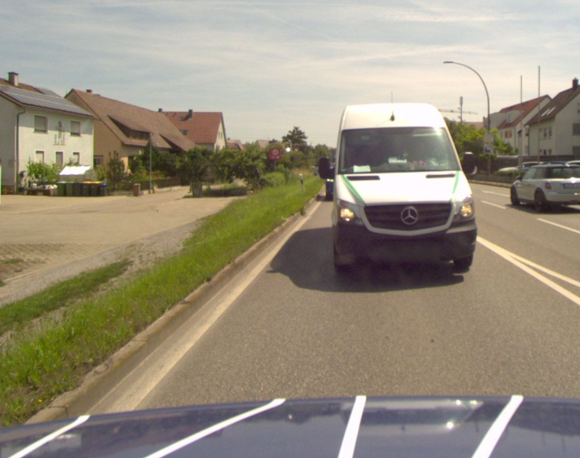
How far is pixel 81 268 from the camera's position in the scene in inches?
421

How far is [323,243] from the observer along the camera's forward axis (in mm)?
9684

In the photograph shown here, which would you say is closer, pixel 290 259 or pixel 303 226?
pixel 290 259

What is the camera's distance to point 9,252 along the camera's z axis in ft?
42.3

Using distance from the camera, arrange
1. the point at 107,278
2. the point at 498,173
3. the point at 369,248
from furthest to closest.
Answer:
the point at 498,173 > the point at 107,278 > the point at 369,248

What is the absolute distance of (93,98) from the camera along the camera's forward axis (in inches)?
2152

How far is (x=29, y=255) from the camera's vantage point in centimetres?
1227

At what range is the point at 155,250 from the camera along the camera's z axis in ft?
40.2

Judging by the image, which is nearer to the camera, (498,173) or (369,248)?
(369,248)

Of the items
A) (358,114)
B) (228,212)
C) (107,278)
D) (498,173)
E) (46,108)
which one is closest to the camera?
(358,114)

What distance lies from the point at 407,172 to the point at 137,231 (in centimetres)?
1159

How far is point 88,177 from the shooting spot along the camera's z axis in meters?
38.7

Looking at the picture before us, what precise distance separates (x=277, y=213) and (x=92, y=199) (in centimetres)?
2520

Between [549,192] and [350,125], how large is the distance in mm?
7741

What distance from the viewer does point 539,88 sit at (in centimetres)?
2489

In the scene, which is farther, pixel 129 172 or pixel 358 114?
pixel 129 172

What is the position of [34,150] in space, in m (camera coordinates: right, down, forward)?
(-19.22, -6.41, 38.99)

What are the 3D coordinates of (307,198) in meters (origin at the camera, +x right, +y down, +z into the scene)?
(0.91, -1.34, 19.55)

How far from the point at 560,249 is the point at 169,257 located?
8.36 meters

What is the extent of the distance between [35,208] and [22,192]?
1075cm

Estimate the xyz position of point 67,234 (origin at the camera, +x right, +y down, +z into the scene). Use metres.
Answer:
(-6.76, 0.02, 16.03)

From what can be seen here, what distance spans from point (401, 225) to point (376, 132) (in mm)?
1886

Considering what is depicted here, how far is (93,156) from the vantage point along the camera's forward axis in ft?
155
